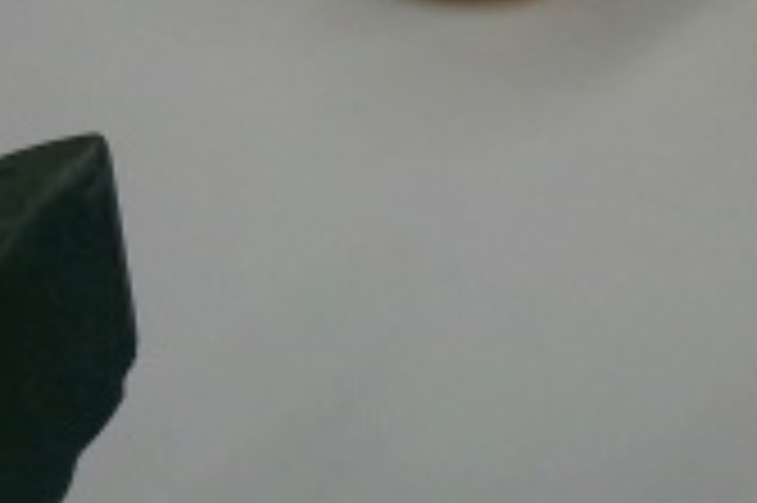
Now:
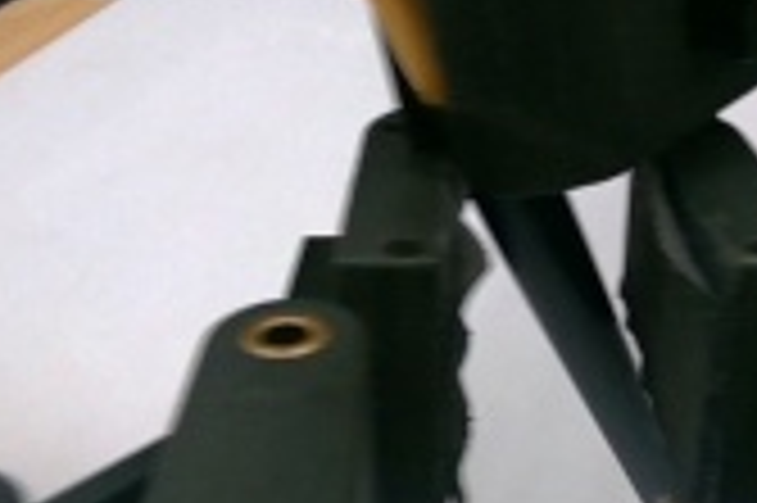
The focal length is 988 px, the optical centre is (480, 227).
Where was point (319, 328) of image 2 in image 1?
on the gripper
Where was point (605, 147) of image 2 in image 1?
moved
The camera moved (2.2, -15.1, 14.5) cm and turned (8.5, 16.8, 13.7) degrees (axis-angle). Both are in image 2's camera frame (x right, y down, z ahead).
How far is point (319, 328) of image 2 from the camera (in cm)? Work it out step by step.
Same point in image 1: it moves with the camera, so can't triangulate
Depth ≈ 7.4 cm
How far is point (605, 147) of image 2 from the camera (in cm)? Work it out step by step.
Same point in image 1: it moved, so can't triangulate
Depth ≈ 8.4 cm
